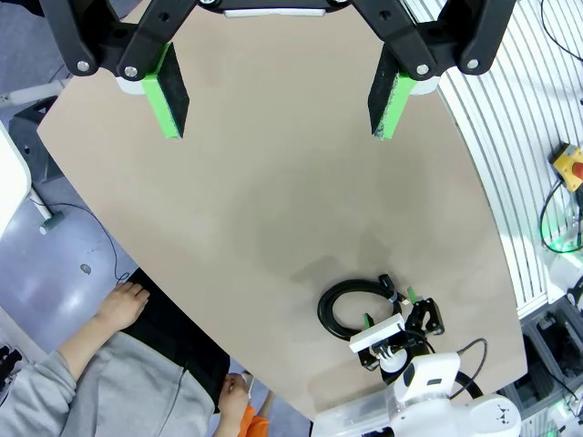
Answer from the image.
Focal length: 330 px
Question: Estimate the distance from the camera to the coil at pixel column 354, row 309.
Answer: 59.4cm

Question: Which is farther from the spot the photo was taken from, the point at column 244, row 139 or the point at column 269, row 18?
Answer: the point at column 244, row 139

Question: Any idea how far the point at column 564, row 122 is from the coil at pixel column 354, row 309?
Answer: 63.4cm

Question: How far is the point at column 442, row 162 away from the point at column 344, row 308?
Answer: 31.5cm

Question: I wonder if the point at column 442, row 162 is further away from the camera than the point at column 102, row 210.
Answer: nope

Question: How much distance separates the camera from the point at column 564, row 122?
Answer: 54.2cm

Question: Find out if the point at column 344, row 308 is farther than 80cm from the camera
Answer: nope

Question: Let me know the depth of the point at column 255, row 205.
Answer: 51.5cm

